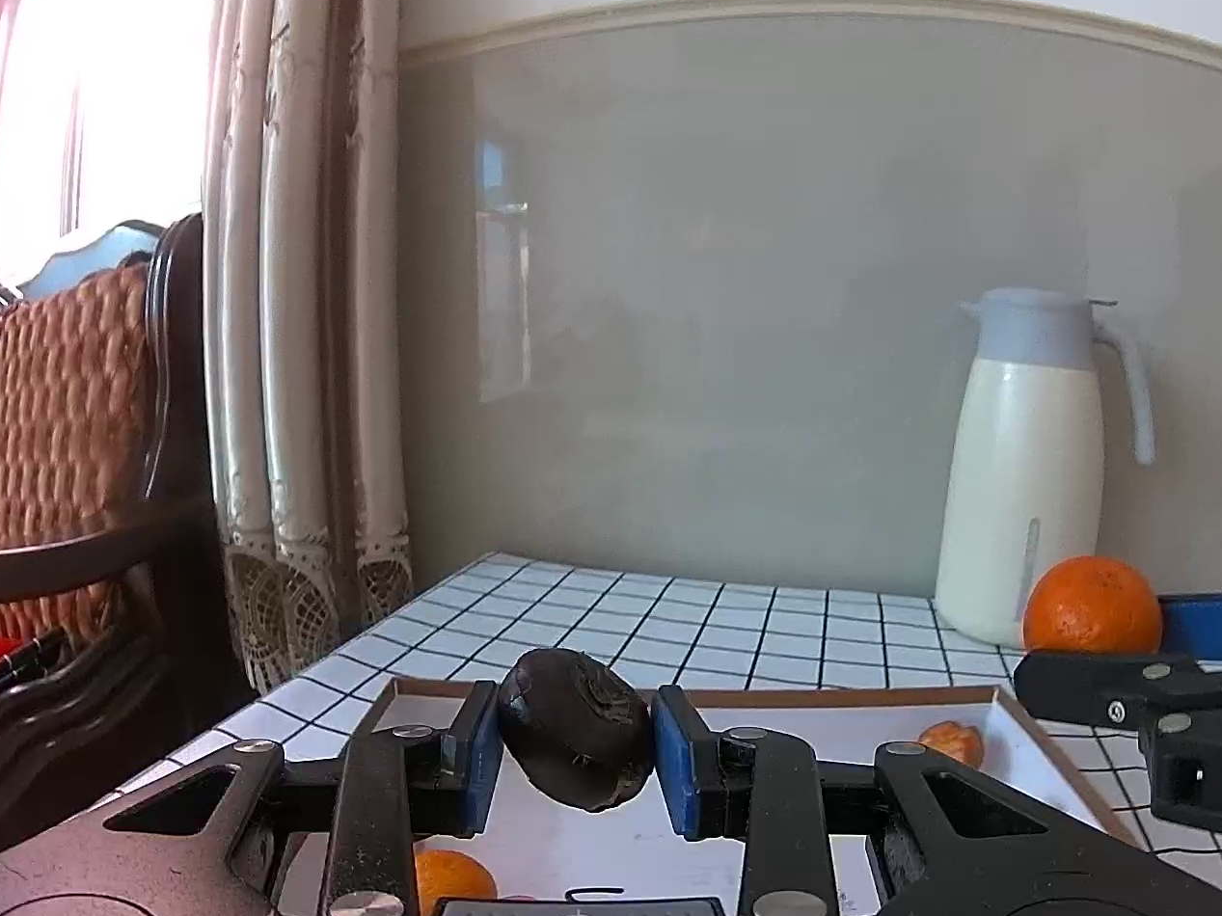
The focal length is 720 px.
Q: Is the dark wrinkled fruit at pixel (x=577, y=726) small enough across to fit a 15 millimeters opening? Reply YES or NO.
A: NO
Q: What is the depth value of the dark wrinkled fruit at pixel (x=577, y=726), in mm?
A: About 131 millimeters
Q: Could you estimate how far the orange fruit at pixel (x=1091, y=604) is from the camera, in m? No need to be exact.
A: About 0.15 meters
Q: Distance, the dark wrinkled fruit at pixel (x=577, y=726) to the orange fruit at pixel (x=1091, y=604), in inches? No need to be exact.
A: About 5 inches
